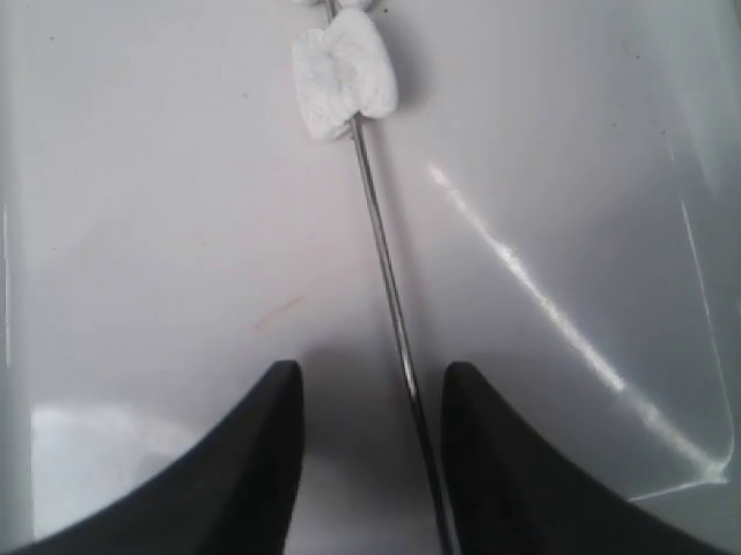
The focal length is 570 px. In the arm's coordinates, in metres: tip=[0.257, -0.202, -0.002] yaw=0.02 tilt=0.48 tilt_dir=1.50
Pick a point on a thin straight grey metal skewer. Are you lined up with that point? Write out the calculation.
Thin straight grey metal skewer: at (390, 283)
Where the gripper would land: (373, 397)
Offset right in the picture: about 0.004 m
Offset up in the picture: about 0.026 m
Picture right, in the arm's axes = (cos(yaw), sin(yaw)) = (cos(0.02), sin(0.02)) = (1.000, 0.020)
Picture up, in the arm's axes = (-sin(yaw), cos(yaw)) = (-0.020, 1.000)
Move = offset right * picture right + offset up * picture up = 0.004 * (1.000, 0.020) + 0.026 * (-0.020, 1.000) = (0.003, 0.026) m
Target = tip + move = (0.257, -0.202) + (0.003, 0.026) = (0.260, -0.176) m
Length of the move = sqrt(0.003^2 + 0.026^2) = 0.026 m
Lined up (within 0.02 m)? 0.026 >= 0.02, so no
